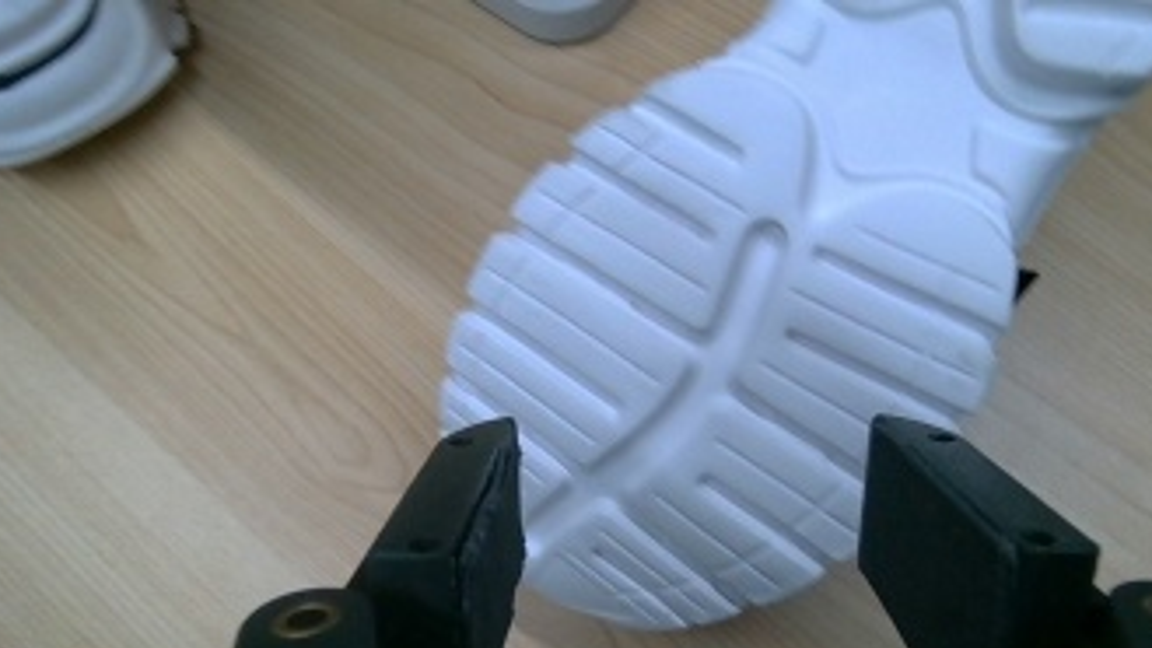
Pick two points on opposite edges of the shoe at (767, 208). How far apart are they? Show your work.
Actual size ≈ 8.4 cm
Edge pixels: (622, 109), (992, 362)
Apparent size = √((992 - 622)² + (362 - 109)²) = 448 px
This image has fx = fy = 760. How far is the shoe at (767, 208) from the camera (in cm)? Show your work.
Depth = focal length · actual size / apparent size = 760 · 8.4 / 448 = 14.2 cm
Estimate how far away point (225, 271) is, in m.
0.231
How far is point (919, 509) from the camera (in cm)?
8.7
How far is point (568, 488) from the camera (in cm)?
16.4
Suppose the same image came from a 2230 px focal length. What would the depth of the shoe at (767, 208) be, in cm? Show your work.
Depth = focal length · actual size / apparent size = 2230 · 8.4 / 448 = 41.8 cm
